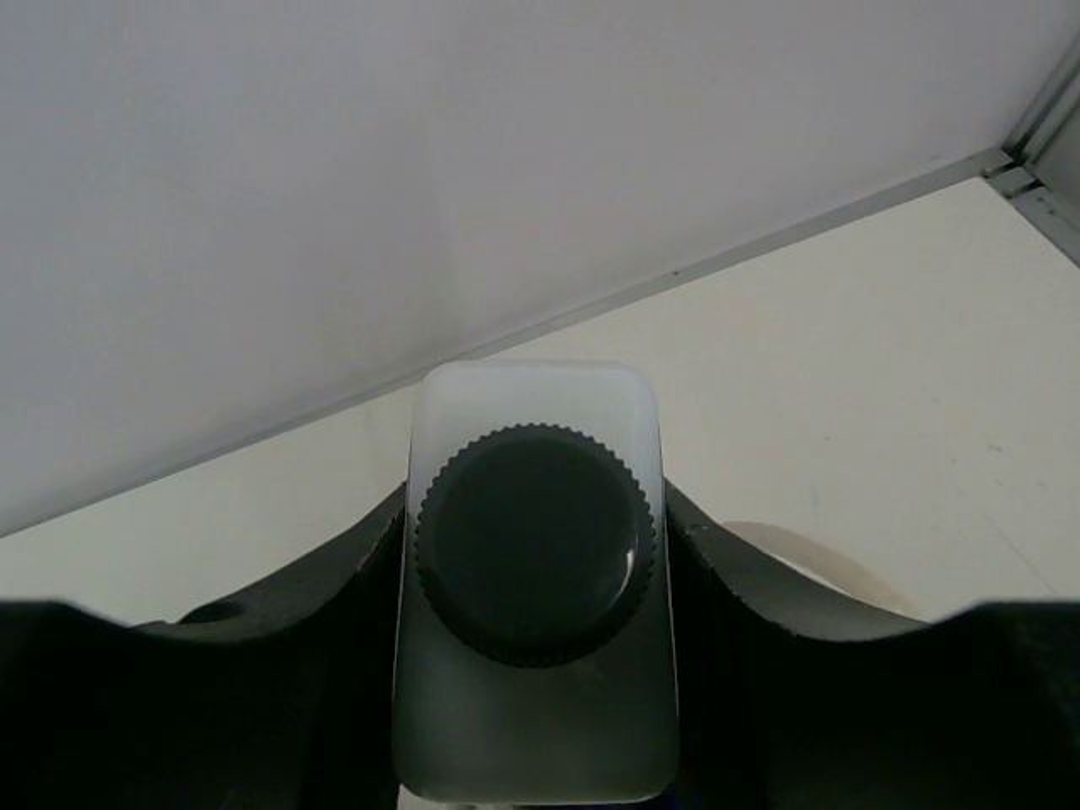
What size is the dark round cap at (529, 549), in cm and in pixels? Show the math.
Actual size ≈ 3.2 cm
Opposite edges: (450, 629), (619, 460)
Size in the image = √((619 - 450)² + (629 - 460)²) = 239 px
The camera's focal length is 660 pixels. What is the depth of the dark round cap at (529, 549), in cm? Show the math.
Distance from the camera = focal length · actual size / size in the image = 660 · 3.2 / 239 = 8.8 cm
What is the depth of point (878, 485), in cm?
46.5
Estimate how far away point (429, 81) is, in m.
0.34
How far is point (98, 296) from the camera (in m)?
0.36
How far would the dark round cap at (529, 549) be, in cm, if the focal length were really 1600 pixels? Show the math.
Distance from the camera = focal length · actual size / size in the image = 1600 · 3.2 / 239 = 21.4 cm
